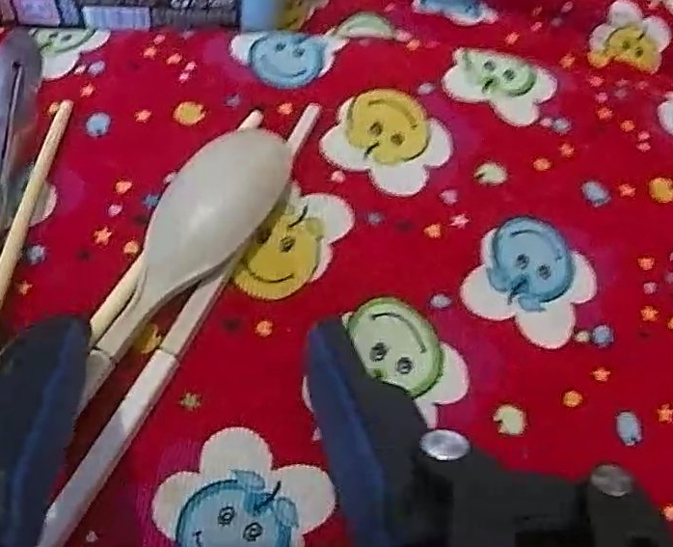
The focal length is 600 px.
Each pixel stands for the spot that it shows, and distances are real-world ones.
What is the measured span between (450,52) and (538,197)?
0.201ft

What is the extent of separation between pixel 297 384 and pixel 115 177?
0.082m

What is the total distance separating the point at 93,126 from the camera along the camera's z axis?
17.2cm

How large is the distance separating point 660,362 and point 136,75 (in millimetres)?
190

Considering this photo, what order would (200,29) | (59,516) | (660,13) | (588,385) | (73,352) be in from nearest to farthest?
(73,352) → (59,516) → (588,385) → (200,29) → (660,13)

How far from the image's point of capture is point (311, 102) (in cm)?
18.2

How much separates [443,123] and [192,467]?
0.124 metres

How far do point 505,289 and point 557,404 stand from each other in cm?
3.5

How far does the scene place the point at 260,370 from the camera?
0.143m

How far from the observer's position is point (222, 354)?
14.4 centimetres

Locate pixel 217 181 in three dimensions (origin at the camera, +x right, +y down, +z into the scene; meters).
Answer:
(-0.031, -0.024, 0.152)

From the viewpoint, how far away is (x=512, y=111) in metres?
0.185

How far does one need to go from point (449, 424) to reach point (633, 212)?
9.4 cm

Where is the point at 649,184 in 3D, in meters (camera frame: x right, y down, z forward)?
(0.108, -0.025, 0.180)

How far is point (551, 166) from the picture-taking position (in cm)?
17.8

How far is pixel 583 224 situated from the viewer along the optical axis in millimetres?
170

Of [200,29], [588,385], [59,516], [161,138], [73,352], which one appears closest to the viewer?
[73,352]

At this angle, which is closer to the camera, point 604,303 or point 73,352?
point 73,352

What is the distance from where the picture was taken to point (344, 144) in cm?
17.5

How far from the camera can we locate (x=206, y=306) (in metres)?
0.146

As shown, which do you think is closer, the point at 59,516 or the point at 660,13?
the point at 59,516

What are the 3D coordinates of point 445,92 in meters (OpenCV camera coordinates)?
(0.038, -0.058, 0.188)

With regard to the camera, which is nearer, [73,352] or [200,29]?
[73,352]
